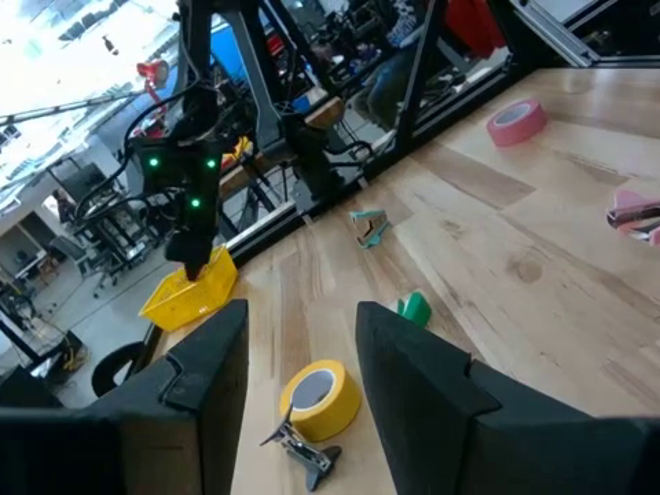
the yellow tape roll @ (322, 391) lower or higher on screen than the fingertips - lower
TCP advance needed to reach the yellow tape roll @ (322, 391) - 19.5 centimeters
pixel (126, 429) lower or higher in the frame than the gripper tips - lower
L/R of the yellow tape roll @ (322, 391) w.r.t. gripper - right
